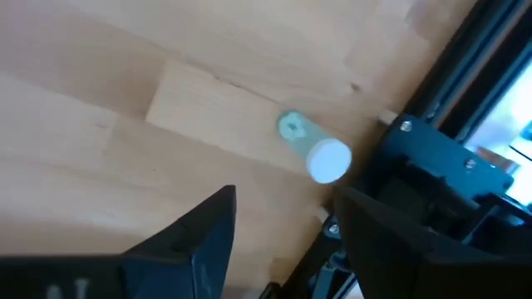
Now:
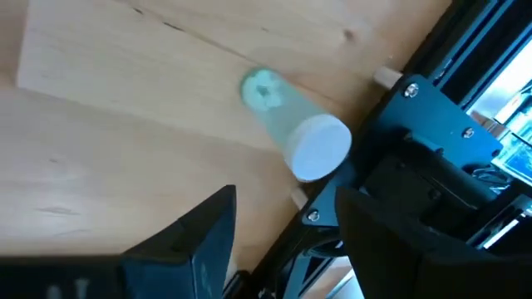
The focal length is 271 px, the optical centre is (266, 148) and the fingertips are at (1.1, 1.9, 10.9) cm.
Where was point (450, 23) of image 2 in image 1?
[434, 76]
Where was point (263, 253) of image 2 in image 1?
[293, 267]
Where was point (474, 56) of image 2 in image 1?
[463, 101]
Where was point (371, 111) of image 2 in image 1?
[377, 143]
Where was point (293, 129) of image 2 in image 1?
[309, 150]
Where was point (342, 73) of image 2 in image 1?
[352, 114]
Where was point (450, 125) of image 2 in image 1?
[449, 156]
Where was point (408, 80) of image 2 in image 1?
[402, 118]
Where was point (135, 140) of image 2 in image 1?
[204, 159]
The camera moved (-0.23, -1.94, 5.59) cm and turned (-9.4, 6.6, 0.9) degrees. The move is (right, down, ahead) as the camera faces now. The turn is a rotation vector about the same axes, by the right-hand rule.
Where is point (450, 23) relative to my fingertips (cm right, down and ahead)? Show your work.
Same point in image 1: (434, 76)
Lens distortion: small
Corrected for the turn = (434, 76) rotated by (9.4, -6.6, -0.9) degrees = (400, 30)
Parallax in x = 400 - 450 = -50 px
Pixels from centre = 400 - 266 = 134 px
Depth = (focal length · move right - pixels from centre · move ahead) / parallax = (271 · (-0.23) - 134 · 5.59) / (-50) = (-62.33 - 749.06) / (-50) = -811.39 / (-50) = 16.2 cm
Right of the camera ≈ 11.2 cm
Down from the camera ≈ -7.6 cm
From the fingertips = (right, down, depth) - fingertips = (11.2, -7.6, 16.2) - (1.1, 1.9, 10.9) = (10.1, -9.5, 5.3) cm
Between the fingers? no
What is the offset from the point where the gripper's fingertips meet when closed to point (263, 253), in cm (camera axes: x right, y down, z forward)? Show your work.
Same point in image 1: (293, 267)
Lens distortion: small
Corrected for the turn = (293, 267) rotated by (9.4, -6.6, -0.9) degrees = (262, 216)
Parallax in y = 216 - 253 = -37 px
Pixels from centre = 216 - 148 = 68 px
Depth = (focal length · move down - pixels from centre · move ahead) / parallax = (271 · (-1.94) - 68 · 5.59) / (-37) = (-525.74 - 380.12) / (-37) = -905.86 / (-37) = 24.5 cm
Right of the camera = (x - centre x) · depth / focal length = (263 - 266) · 24.5 / 271 = -0.3 cm
Down from the camera = (y - centre y) · depth / focal length = (253 - 148) · 24.5 / 271 = 9.5 cm
From the fingertips = (right, down, depth) - fingertips = (-0.3, 9.5, 24.5) - (1.1, 1.9, 10.9) = (-1.4, 7.6, 13.6) cm
Between the fingers? no
